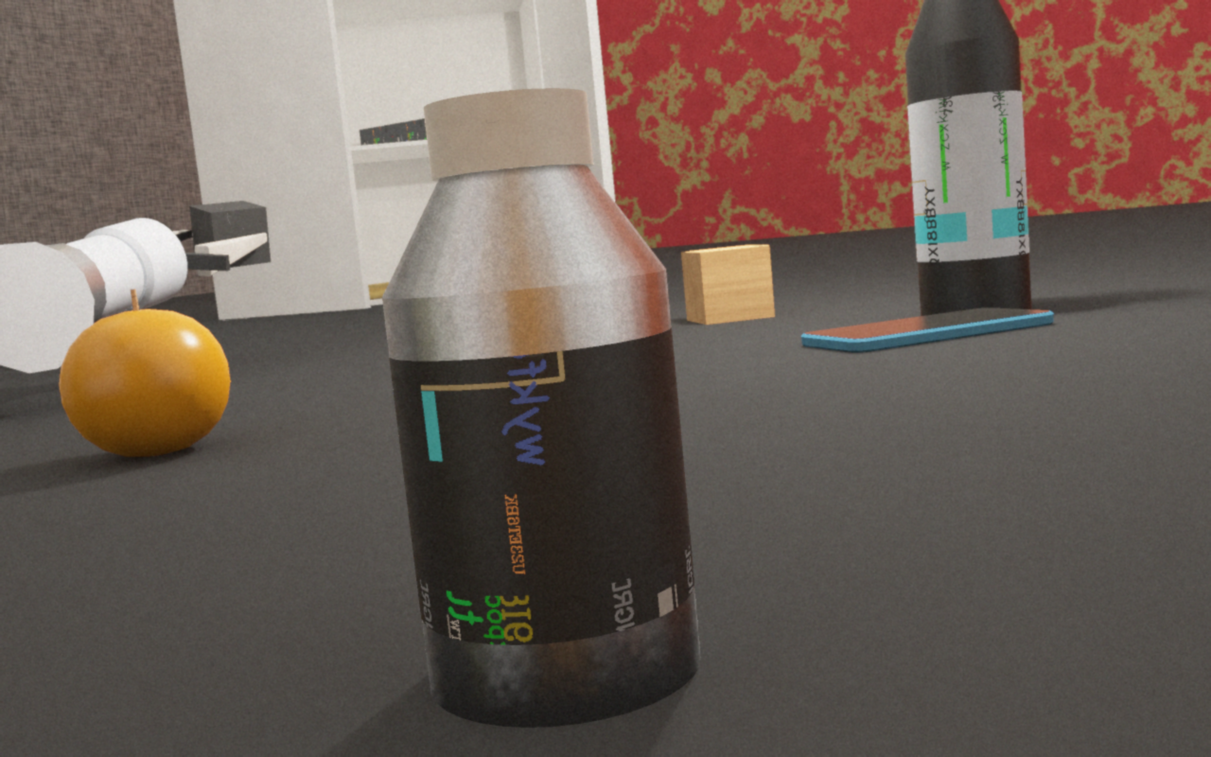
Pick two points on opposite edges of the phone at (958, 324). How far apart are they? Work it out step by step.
True size ≈ 15.2 cm
Endpoints: (805, 346), (1052, 312)
Size in the image = √((1052 - 805)² + (346 - 312)²) = 249 px
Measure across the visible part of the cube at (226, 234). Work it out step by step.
True size ≈ 6.6 cm
Endpoints: (193, 238), (267, 231)
Size in the image = √((267 - 193)² + (238 - 231)²) = 74 px
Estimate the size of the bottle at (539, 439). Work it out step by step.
True size ≈ 10.9 cm
Endpoints: (503, 91), (570, 723)
Size in the image = √((570 - 503)² + (723 - 91)²) = 636 px
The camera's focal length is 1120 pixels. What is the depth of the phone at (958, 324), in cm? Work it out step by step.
Depth = focal length · true size / size in the image = 1120 · 15.2 / 249 = 68.4 cm
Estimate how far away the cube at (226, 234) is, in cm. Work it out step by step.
Depth = focal length · true size / size in the image = 1120 · 6.6 / 74 = 99.9 cm
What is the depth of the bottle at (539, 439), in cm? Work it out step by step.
Depth = focal length · true size / size in the image = 1120 · 10.9 / 636 = 19.2 cm
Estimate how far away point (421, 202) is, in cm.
209.2
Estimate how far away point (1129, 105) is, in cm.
324.5
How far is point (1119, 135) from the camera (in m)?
3.27
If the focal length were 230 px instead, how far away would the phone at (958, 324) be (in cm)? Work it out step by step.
Depth = focal length · true size / size in the image = 230 · 15.2 / 249 = 14.0 cm
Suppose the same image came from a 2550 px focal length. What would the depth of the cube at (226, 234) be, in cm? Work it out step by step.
Depth = focal length · true size / size in the image = 2550 · 6.6 / 74 = 227.4 cm
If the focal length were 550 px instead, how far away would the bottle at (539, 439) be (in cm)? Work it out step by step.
Depth = focal length · true size / size in the image = 550 · 10.9 / 636 = 9.4 cm
